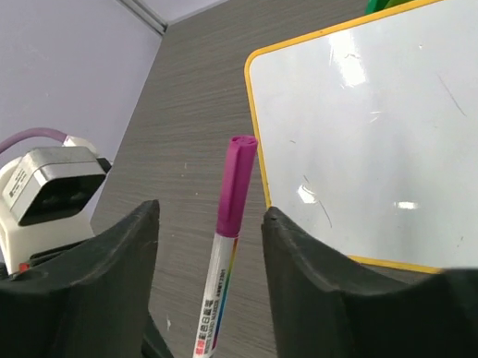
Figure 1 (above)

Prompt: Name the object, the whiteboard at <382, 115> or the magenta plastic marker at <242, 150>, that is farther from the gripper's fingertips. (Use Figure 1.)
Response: the whiteboard

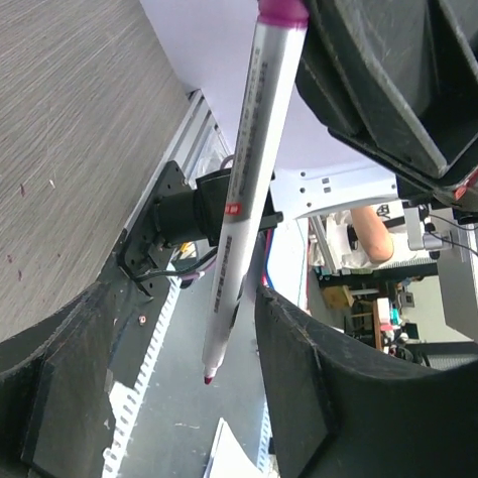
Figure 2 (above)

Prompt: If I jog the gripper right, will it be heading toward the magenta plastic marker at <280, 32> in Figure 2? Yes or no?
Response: yes

